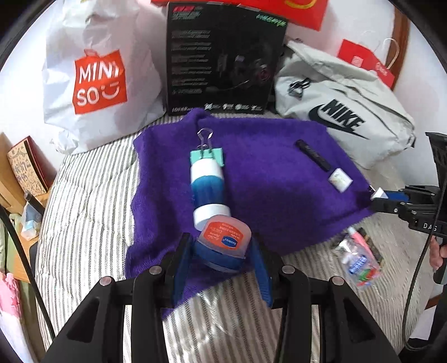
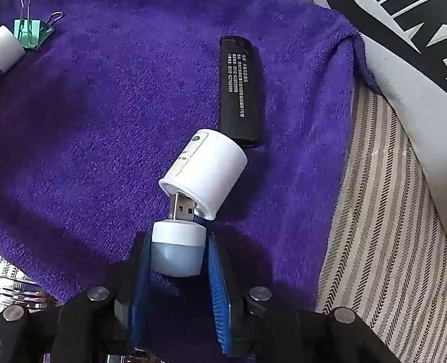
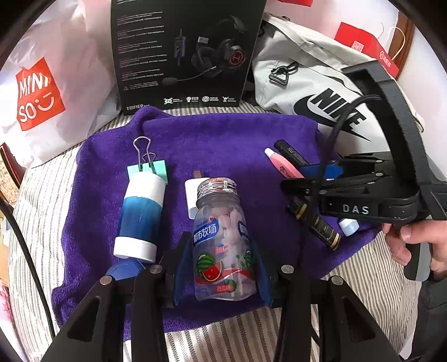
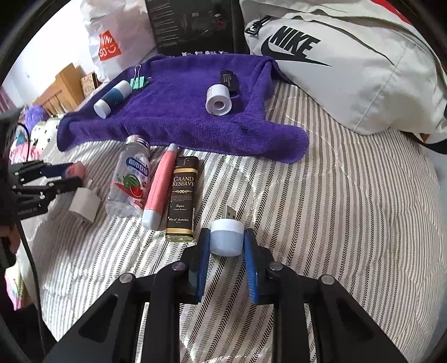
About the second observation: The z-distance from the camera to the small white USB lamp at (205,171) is 4.5 inches.
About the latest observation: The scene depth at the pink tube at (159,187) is 5.5 inches.
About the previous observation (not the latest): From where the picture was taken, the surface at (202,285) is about 3.4 inches away.
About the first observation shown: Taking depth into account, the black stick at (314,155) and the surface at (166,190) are 9.7 inches apart.
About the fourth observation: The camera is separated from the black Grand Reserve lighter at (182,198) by 5.4 inches.
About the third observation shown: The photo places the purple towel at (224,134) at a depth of 8.6 inches.
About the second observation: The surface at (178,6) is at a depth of 6.9 inches.
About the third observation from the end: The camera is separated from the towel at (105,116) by 6.0 inches.
